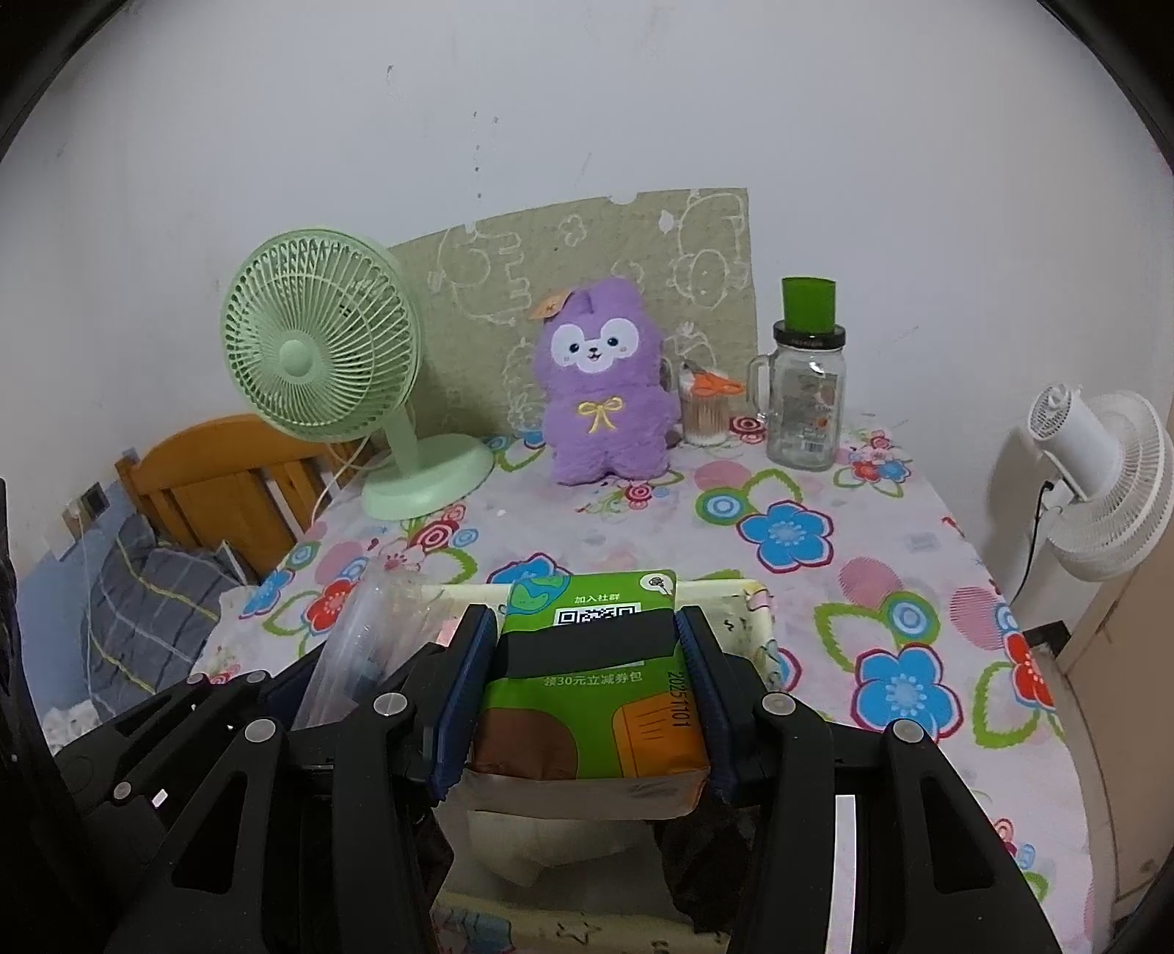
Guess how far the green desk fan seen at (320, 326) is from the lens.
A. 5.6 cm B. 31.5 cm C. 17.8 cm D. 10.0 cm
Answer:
B. 31.5 cm
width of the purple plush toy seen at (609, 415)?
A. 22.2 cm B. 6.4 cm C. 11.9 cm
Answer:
C. 11.9 cm
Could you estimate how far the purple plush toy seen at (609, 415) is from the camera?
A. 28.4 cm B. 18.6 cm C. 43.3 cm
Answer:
C. 43.3 cm
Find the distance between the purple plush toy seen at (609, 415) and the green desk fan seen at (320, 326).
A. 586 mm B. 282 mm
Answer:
B. 282 mm
